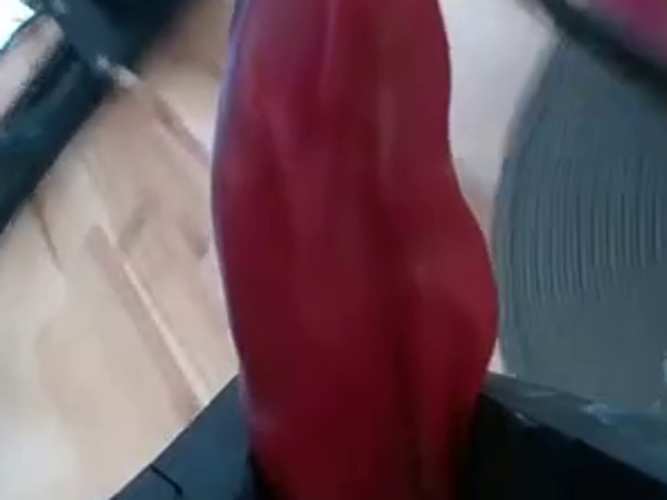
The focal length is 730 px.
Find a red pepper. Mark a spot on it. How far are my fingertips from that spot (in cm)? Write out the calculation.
Where the fingertips would meet: at (347, 398), depth ≈ 10.9 cm
Red pepper: at (343, 275), depth ≈ 7.5 cm
Forward = object depth − fingertip depth = 7.5 − 10.9 = -3.4 cm
Right of the fingertips ≈ -0.4 cm
Down from the fingertips ≈ -1.8 cm
Total distance = √(forward² + right² + down²) = √((-3.4)² + (-0.4)² + (-1.8)²) = 3.9 cm
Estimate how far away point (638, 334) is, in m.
0.260
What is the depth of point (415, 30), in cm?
7.4
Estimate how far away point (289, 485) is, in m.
0.078
